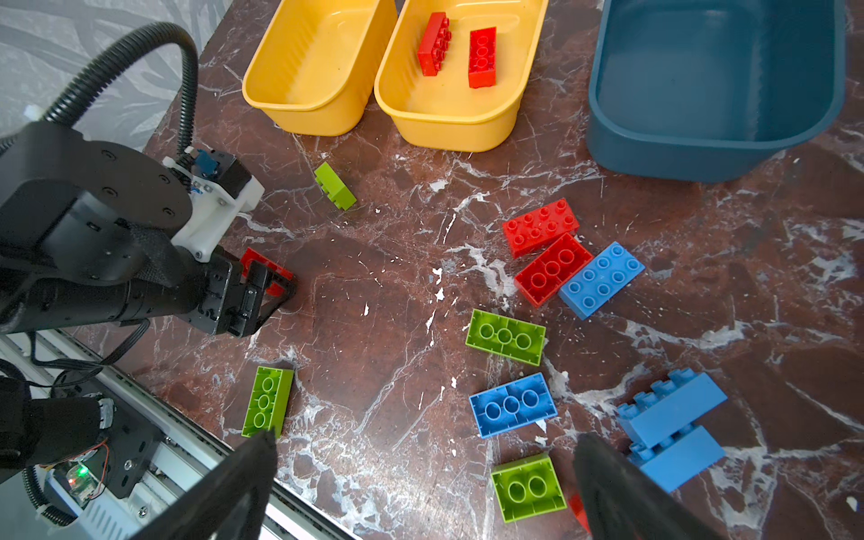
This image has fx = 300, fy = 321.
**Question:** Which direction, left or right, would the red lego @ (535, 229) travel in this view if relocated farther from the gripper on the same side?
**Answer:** right

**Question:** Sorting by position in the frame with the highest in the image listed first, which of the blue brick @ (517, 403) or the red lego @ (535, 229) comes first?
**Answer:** the red lego

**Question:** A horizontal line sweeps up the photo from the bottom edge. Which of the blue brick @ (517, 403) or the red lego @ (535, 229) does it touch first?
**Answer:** the blue brick

